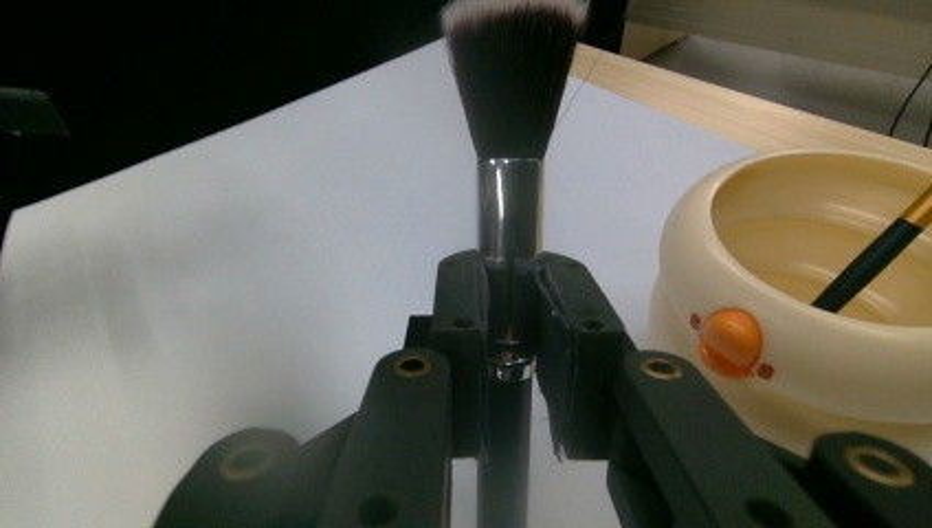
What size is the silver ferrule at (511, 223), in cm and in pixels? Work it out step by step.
True size ≈ 1.8 cm
Opposite edges: (511, 159), (511, 260)
Size in the image = 260 − 159 = 101 px
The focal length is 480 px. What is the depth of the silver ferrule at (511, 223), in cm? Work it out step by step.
Depth = focal length × true size ÷ size in the image = 480 × 1.8 ÷ 101 = 8.6 cm
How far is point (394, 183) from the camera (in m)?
0.372
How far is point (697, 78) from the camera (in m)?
1.730
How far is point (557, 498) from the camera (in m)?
0.193
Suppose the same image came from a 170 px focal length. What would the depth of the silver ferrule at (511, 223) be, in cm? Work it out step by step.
Depth = focal length × true size ÷ size in the image = 170 × 1.8 ÷ 101 = 3.0 cm
